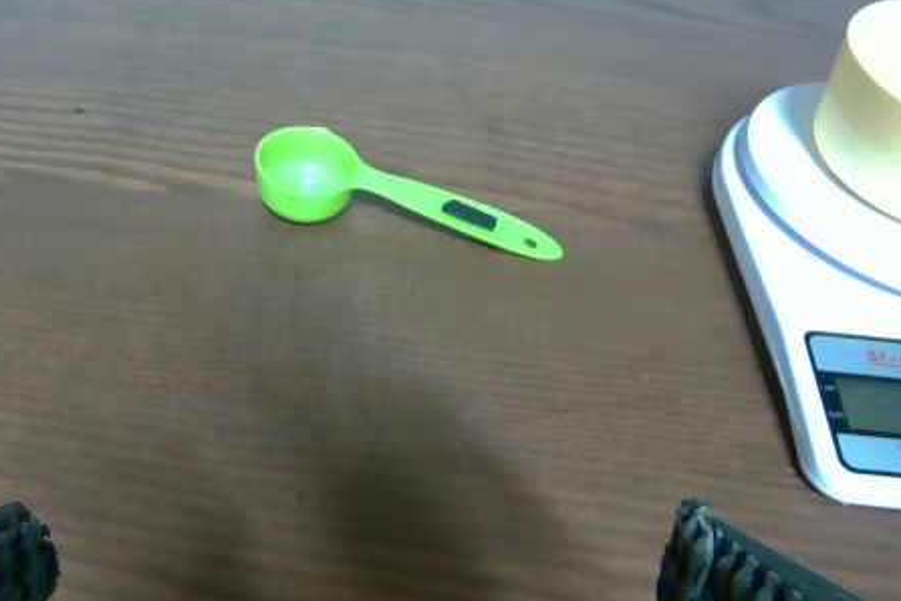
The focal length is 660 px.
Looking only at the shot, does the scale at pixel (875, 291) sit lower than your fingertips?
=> No
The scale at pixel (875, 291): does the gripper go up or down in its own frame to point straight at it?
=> down
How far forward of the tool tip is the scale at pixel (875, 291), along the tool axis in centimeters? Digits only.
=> 16.8
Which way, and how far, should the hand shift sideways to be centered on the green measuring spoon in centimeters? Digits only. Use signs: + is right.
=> -2.3
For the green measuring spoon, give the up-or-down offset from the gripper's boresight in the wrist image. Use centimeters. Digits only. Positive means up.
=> 0.5
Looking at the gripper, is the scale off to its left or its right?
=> right
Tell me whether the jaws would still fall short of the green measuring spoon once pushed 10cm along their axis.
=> Yes
